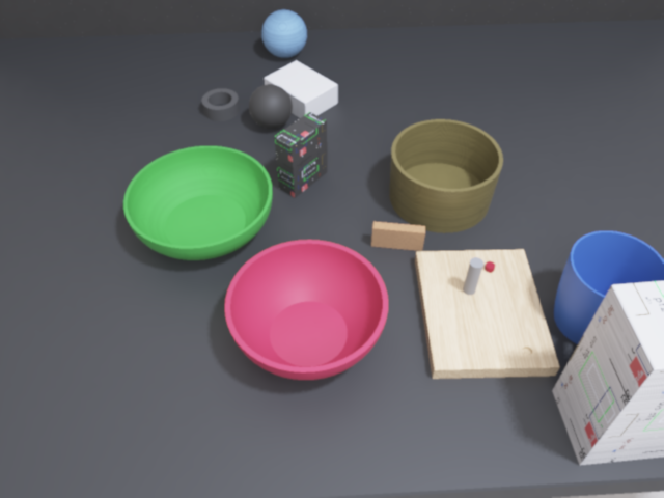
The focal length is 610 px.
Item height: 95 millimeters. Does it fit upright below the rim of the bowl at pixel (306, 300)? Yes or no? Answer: No.
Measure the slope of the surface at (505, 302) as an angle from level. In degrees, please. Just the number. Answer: 0
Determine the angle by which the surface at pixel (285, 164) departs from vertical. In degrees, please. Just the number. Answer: 0
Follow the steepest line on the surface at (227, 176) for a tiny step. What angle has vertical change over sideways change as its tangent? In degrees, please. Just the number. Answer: 47
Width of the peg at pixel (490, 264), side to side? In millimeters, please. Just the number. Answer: 10
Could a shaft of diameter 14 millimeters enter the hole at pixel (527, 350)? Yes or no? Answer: No.
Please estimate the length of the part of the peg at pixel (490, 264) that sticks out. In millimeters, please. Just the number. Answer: 7
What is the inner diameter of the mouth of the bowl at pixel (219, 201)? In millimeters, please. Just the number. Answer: 151
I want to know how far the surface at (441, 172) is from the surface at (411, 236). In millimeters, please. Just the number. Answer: 133
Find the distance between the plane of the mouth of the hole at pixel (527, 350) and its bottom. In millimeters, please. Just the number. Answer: 4
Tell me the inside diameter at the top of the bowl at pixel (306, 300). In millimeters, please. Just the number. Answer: 139
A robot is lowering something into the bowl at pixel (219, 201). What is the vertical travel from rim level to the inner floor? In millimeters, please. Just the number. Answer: 46
